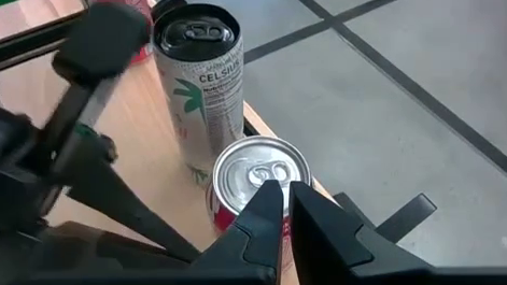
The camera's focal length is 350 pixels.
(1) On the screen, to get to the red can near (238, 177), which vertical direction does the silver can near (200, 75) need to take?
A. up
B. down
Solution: B
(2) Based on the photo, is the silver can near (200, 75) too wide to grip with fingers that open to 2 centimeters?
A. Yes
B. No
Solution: A
